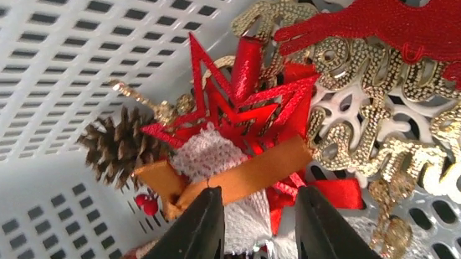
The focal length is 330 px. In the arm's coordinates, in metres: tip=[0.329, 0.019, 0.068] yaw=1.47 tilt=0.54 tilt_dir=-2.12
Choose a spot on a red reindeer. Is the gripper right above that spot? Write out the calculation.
Red reindeer: at (430, 12)
Where the gripper would land: (311, 149)
Error right in the image ~ 0.038 m
Error up in the image ~ 0.053 m
Image right, in the arm's axes = (cos(yaw), sin(yaw)) = (cos(1.47), sin(1.47)) = (0.101, 0.995)
Image up, in the arm's axes = (-sin(yaw), cos(yaw)) = (-0.995, 0.101)
Move = error right * image right + error up * image up = 0.038 * (0.101, 0.995) + 0.053 * (-0.995, 0.101) = (-0.049, 0.043) m
New position = tip + move = (0.329, 0.019) + (-0.049, 0.043) = (0.280, 0.062) m
Length of the move = sqrt((-0.049)**2 + 0.043**2) = 0.065 m
Lined up (within 0.02 m)? 0.065 >= 0.02, so no
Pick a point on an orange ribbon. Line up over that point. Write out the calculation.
Orange ribbon: at (238, 176)
Where the gripper would land: (311, 149)
Error right in the image ~ -0.024 m
Error up in the image ~ -0.009 m
Image right, in the arm's axes = (cos(yaw), sin(yaw)) = (cos(1.47), sin(1.47)) = (0.101, 0.995)
Image up, in the arm's axes = (-sin(yaw), cos(yaw)) = (-0.995, 0.101)
Move = error right * image right + error up * image up = -0.024 * (0.101, 0.995) + (-0.009) * (-0.995, 0.101) = (0.007, -0.025) m
New position = tip + move = (0.329, 0.019) + (0.007, -0.025) = (0.336, -0.006) m
Length of the move = sqrt(0.007**2 + (-0.025)**2) = 0.026 m
Lined up to begin with (within 0.02 m)? 0.026 >= 0.02, so no
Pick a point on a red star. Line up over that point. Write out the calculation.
Red star: at (246, 109)
Where the gripper would land: (311, 149)
Error right in the image ~ -0.032 m
Error up in the image ~ 0.011 m
Image right, in the arm's axes = (cos(yaw), sin(yaw)) = (cos(1.47), sin(1.47)) = (0.101, 0.995)
Image up, in the arm's axes = (-sin(yaw), cos(yaw)) = (-0.995, 0.101)
Move = error right * image right + error up * image up = -0.032 * (0.101, 0.995) + 0.011 * (-0.995, 0.101) = (-0.014, -0.031) m
New position = tip + move = (0.329, 0.019) + (-0.014, -0.031) = (0.315, -0.012) m
Length of the move = sqrt((-0.014)**2 + (-0.031)**2) = 0.034 m
Lined up to begin with (within 0.02 m)? 0.034 >= 0.02, so no
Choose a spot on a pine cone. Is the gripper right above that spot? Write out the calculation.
Pine cone: at (116, 147)
Where the gripper would land: (311, 149)
Error right in the image ~ -0.100 m
Error up in the image ~ -0.013 m
Image right, in the arm's axes = (cos(yaw), sin(yaw)) = (cos(1.47), sin(1.47)) = (0.101, 0.995)
Image up, in the arm's axes = (-sin(yaw), cos(yaw)) = (-0.995, 0.101)
Move = error right * image right + error up * image up = -0.100 * (0.101, 0.995) + (-0.013) * (-0.995, 0.101) = (0.003, -0.101) m
New position = tip + move = (0.329, 0.019) + (0.003, -0.101) = (0.332, -0.082) m
Length of the move = sqrt(0.003**2 + (-0.101)**2) = 0.101 m
Lined up (within 0.02 m)? 0.101 >= 0.02, so no
